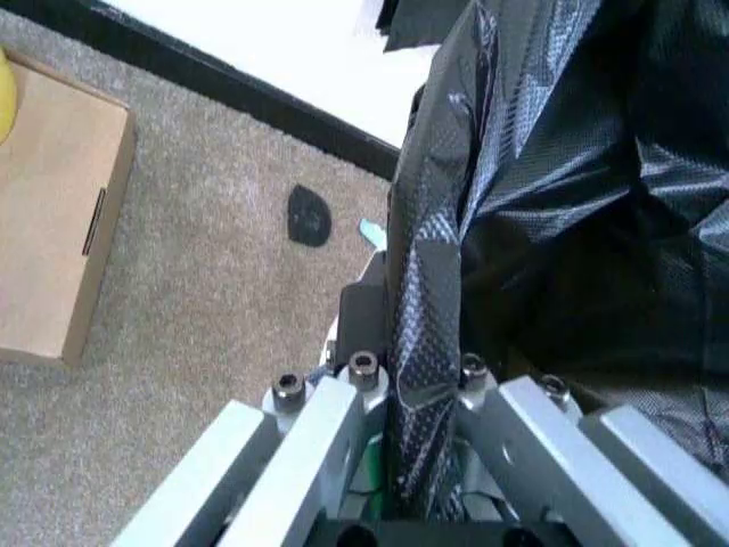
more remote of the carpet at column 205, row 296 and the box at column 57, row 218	carpet
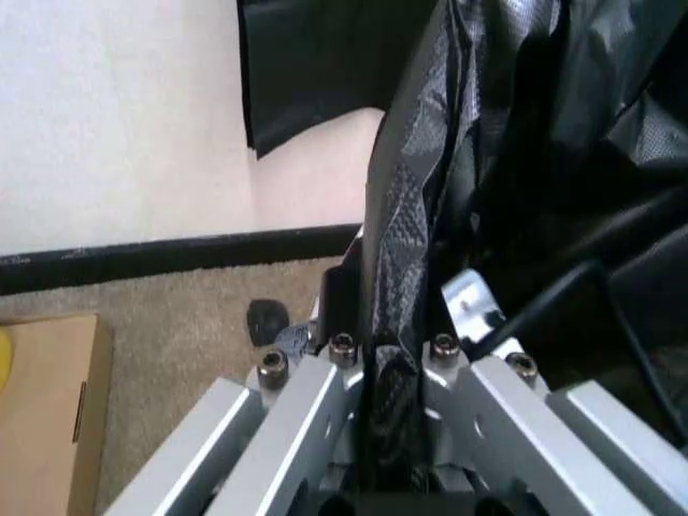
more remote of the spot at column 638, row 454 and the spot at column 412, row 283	spot at column 412, row 283
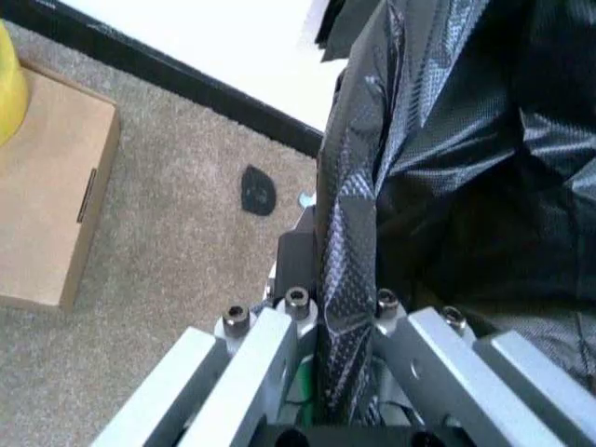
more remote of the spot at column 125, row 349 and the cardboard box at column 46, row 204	spot at column 125, row 349
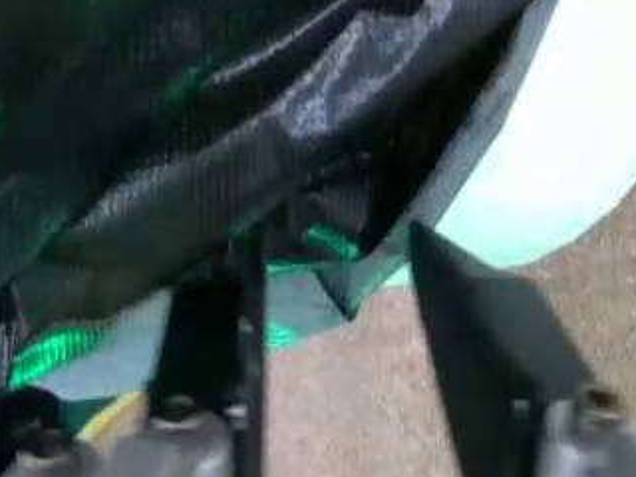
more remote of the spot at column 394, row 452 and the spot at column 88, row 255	spot at column 394, row 452
